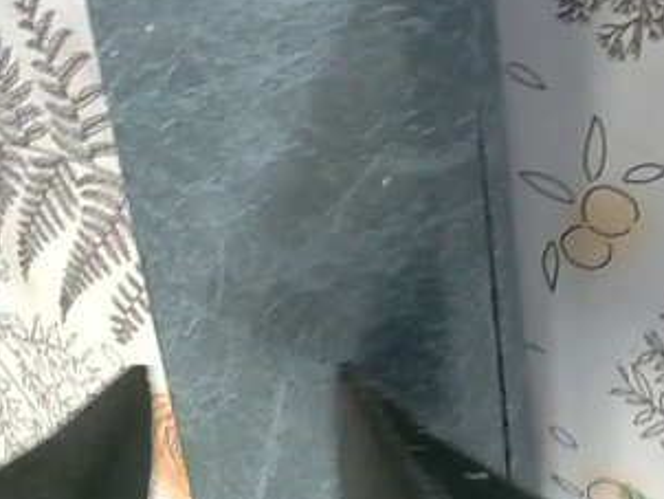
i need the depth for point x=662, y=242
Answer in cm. 15.3
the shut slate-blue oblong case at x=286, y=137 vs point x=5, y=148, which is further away point x=5, y=148
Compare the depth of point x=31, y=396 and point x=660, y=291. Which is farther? point x=31, y=396
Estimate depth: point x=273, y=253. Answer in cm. 15.1
